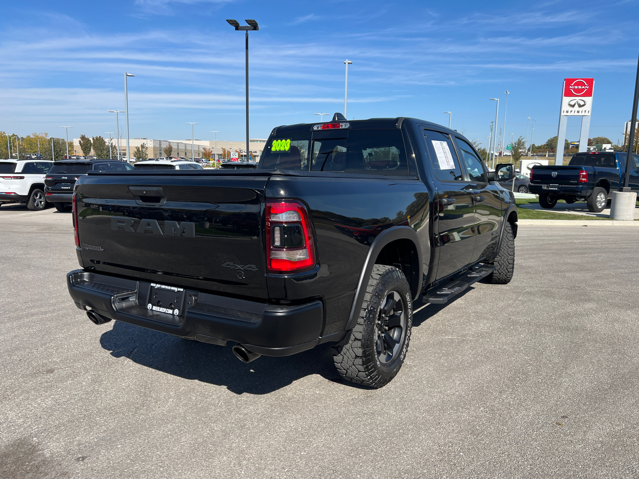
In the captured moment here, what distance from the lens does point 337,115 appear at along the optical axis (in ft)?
16.4

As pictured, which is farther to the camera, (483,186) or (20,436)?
(483,186)

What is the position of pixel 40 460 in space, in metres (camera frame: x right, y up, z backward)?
(-1.51, -1.20, -2.68)

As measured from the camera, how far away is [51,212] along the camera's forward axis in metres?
16.3

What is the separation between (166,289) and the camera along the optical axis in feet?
10.3

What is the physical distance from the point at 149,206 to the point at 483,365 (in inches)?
113

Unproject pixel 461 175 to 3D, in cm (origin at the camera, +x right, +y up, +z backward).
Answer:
(147, 66, -511)

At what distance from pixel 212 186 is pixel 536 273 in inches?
246

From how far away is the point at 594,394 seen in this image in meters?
3.51

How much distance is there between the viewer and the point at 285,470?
2.62m

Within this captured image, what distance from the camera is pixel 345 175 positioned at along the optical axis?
3271 millimetres

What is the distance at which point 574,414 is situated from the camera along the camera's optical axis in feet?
10.5

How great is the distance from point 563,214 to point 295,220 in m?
16.1

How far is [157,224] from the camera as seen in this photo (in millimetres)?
3092

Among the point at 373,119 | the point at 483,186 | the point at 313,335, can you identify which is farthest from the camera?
the point at 483,186

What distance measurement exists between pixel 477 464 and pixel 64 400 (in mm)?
2696

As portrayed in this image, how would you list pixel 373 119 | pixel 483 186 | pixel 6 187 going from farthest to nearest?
pixel 6 187, pixel 483 186, pixel 373 119

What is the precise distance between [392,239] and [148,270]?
167 cm

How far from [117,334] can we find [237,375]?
158 centimetres

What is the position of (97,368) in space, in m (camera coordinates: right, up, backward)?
(-1.76, -1.02, -3.92)

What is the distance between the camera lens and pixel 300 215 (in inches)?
107

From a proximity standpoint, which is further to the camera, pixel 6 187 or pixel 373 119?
pixel 6 187

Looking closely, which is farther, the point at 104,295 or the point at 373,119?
the point at 373,119
